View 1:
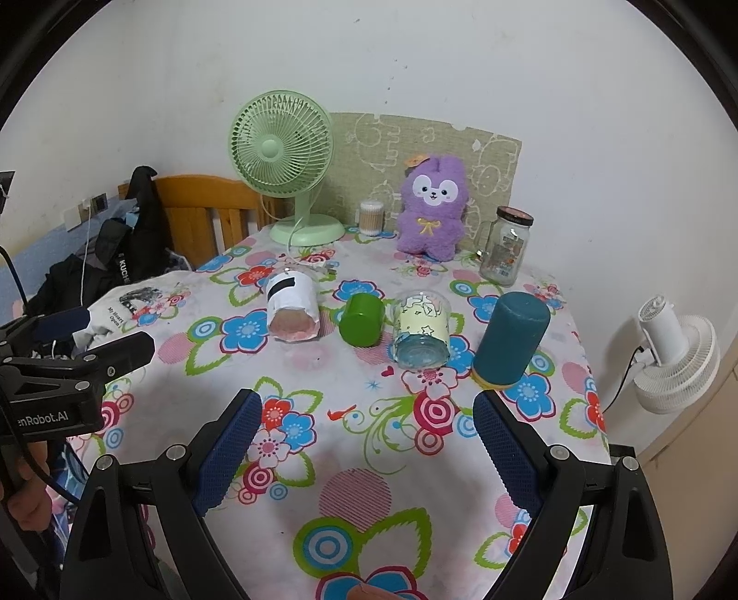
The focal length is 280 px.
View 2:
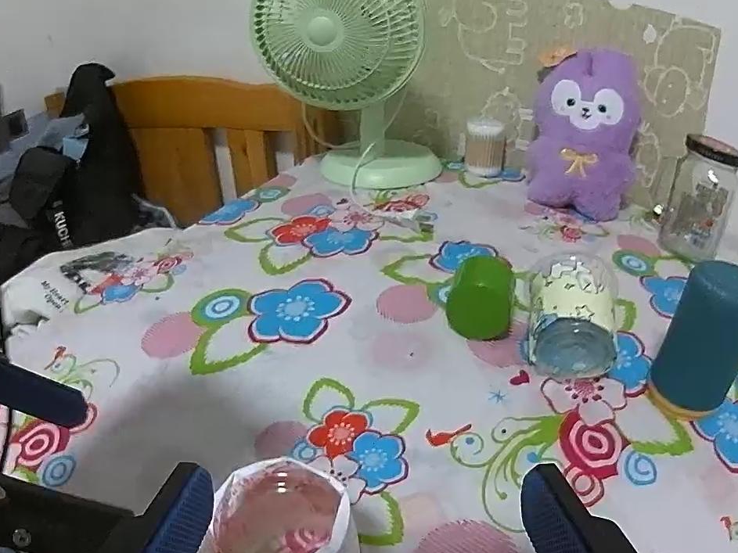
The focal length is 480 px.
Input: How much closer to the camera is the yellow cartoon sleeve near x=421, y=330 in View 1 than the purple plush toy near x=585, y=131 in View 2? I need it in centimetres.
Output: 20 centimetres
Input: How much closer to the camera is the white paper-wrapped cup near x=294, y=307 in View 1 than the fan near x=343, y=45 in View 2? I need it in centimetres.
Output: 16 centimetres
